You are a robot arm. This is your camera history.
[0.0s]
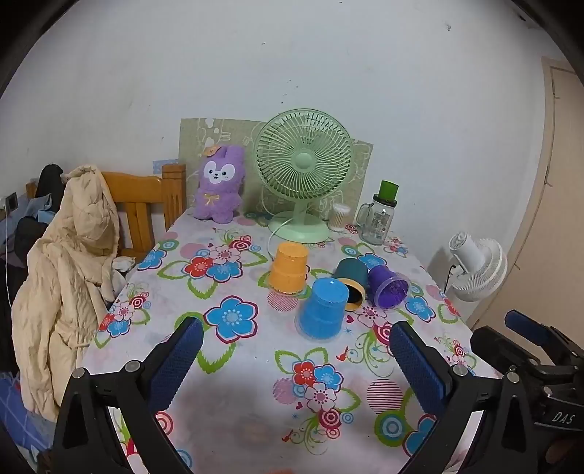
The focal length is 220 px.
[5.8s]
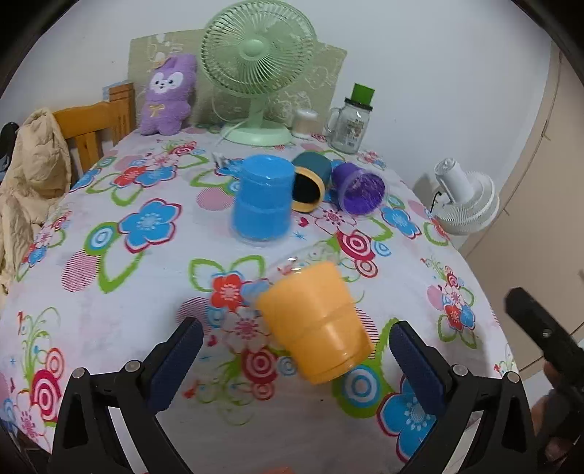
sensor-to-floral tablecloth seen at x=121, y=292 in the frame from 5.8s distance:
0.162 metres
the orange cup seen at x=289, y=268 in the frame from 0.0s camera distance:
0.371 metres
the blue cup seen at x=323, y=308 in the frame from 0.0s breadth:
0.060 metres
